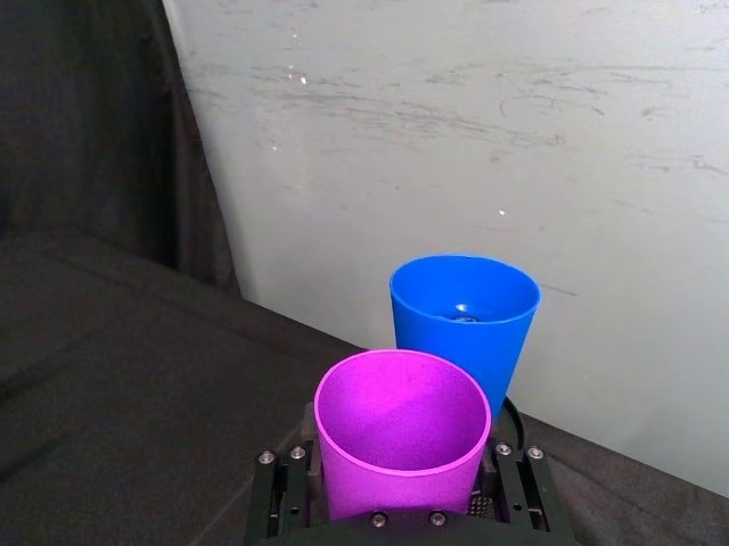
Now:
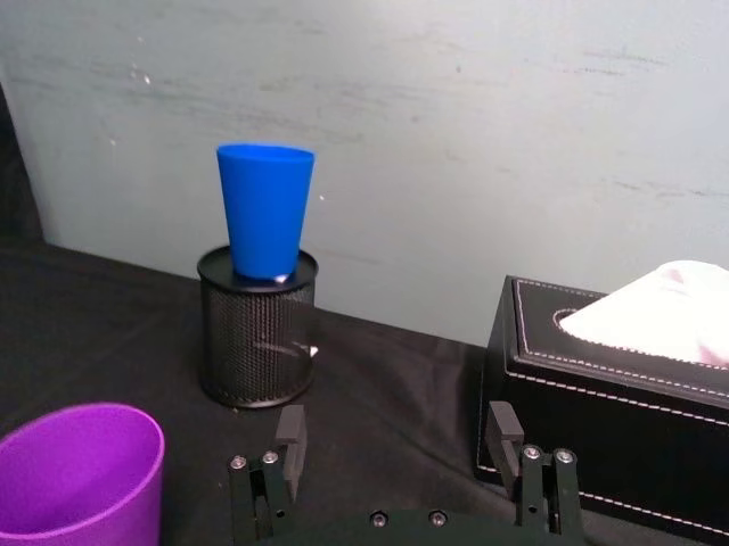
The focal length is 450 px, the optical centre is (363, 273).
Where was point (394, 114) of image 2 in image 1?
[613, 105]
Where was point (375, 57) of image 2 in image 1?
[588, 26]
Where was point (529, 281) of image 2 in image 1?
out of view
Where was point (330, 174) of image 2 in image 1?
[515, 185]
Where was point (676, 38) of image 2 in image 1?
out of view
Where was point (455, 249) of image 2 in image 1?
[694, 289]
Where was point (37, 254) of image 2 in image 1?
[201, 302]
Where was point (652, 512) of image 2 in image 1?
out of view
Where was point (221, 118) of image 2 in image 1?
[382, 120]
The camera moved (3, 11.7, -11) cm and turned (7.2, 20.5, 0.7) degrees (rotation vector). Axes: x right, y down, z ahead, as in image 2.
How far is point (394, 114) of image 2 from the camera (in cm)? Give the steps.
Same point in image 1: (613, 105)
Lens distortion: small
With the camera's turn undone = (613, 105) rotated by (-7.2, -20.5, -0.7) degrees = (424, 181)
Disparity in y = 181 - 114 = 67 px
Pixels from centre = 181 - 273 = -92 px
Depth = (focal length × move down - pixels from centre × move ahead) / disparity = (450 × 11.7 - (-92) × (-11)) / 67 = (5265 - 1012) / 67 = 4253 / 67 = 63.5 cm
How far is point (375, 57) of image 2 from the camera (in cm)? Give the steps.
Same point in image 1: (588, 26)
Lens distortion: small
With the camera's turn undone = (588, 26) rotated by (-7.2, -20.5, -0.7) degrees = (402, 114)
Disparity in y = 114 - 57 = 57 px
Pixels from centre = 114 - 273 = -159 px
Depth = (focal length × move down - pixels from centre × move ahead) / disparity = (450 × 11.7 - (-159) × (-11)) / 57 = (5265 - 1749) / 57 = 3516 / 57 = 61.7 cm
